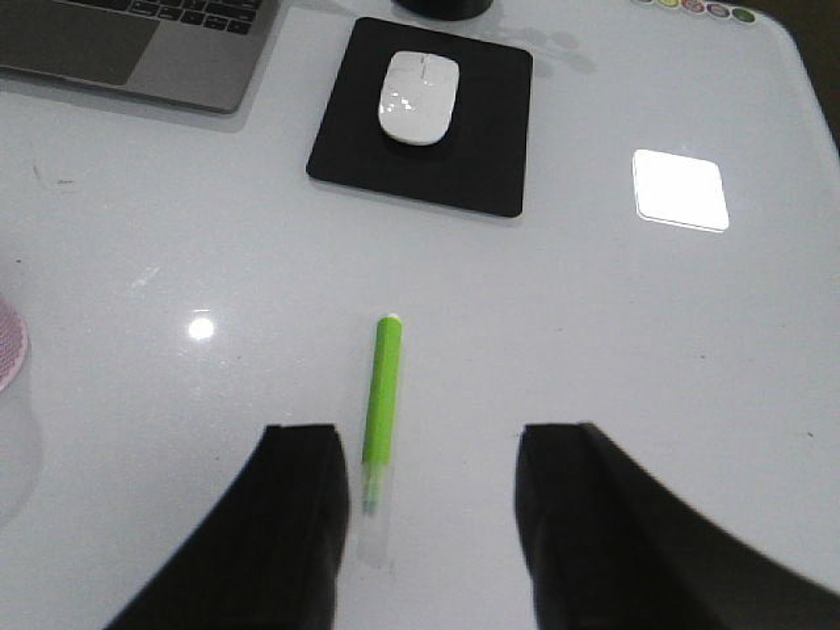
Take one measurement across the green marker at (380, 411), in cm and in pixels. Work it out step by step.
Actual span ≈ 12.1 cm
Endpoints: (372, 515), (389, 315)
Span in the image = sqrt((389 - 372)^2 + (515 - 315)^2) = 201 px
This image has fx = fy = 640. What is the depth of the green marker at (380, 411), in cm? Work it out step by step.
Depth = focal length * actual span / span in the image = 640 * 12.1 / 201 = 38.5 cm
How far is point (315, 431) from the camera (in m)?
0.11
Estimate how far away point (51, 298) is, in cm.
39.2
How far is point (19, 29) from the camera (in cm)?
50.6
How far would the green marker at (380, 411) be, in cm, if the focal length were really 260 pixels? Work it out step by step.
Depth = focal length * actual span / span in the image = 260 * 12.1 / 201 = 15.7 cm
